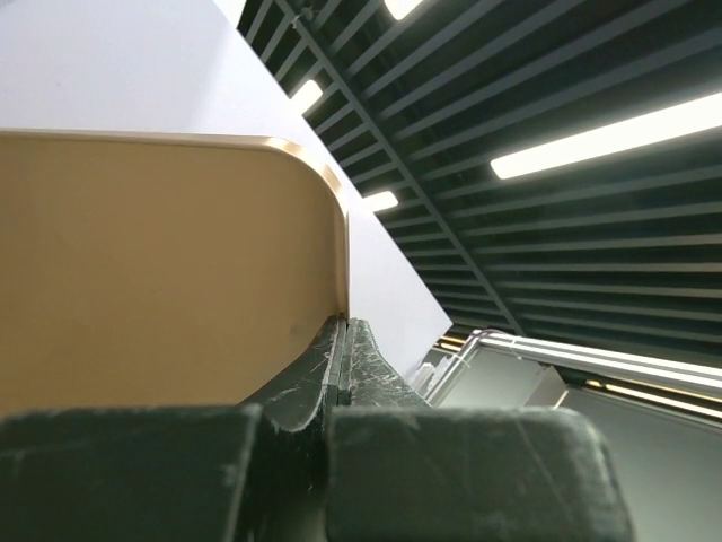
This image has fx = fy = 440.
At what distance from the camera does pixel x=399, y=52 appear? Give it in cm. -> 226.1
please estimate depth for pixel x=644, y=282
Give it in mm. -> 2305
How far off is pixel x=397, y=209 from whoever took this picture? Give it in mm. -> 3343
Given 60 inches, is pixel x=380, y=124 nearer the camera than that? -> no
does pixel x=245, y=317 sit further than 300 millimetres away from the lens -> no
